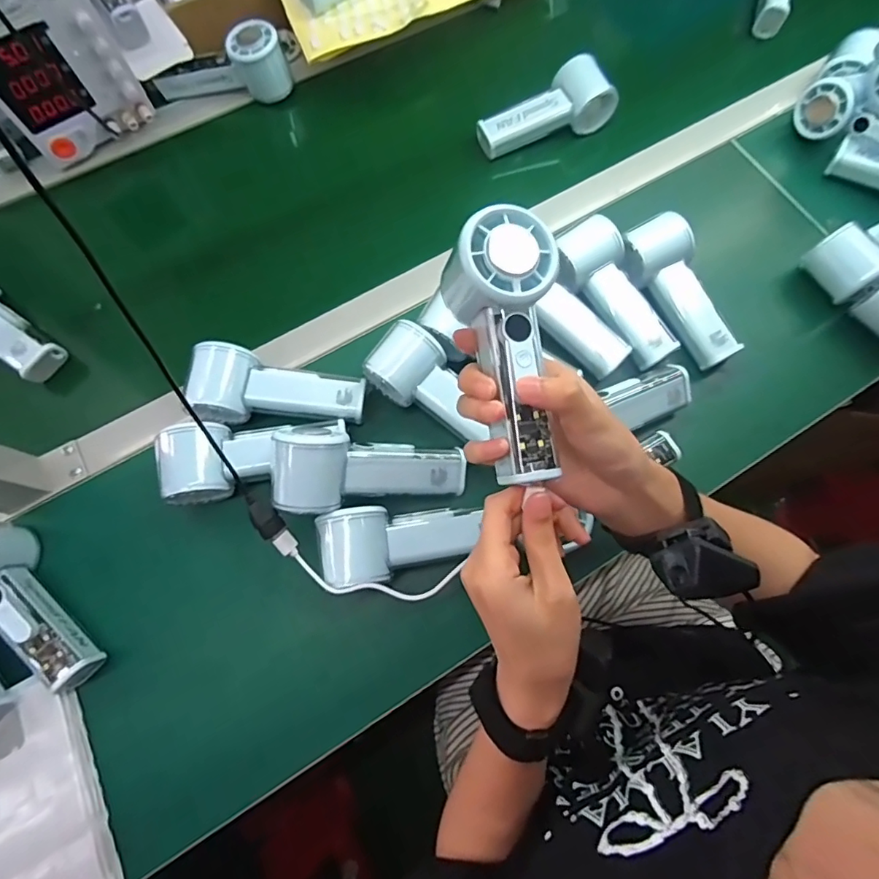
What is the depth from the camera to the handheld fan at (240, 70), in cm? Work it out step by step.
Edges: (168, 102), (279, 31)
Real size across the view ~ 14.9 cm
Size in the image = sqrt((279 - 168)**2 + (102 - 31)**2) = 132 px
Focal length ~ 510 px
Distance from the camera = focal length * real size / size in the image = 510 * 14.9 / 132 = 57.6 cm
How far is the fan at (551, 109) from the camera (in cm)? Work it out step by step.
Edges: (488, 158), (607, 79)
Real size across the view ~ 15.7 cm
Size in the image = sqrt((607 - 488)**2 + (158 - 79)**2) = 143 px
Distance from the camera = focal length * real size / size in the image = 510 * 15.7 / 143 = 56.0 cm
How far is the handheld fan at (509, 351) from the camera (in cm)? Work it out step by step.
Edges: (501, 205), (502, 487)
Real size across the view ~ 16.1 cm
Size in the image = sqrt((502 - 501)**2 + (487 - 205)**2) = 282 px
Distance from the camera = focal length * real size / size in the image = 510 * 16.1 / 282 = 29.1 cm
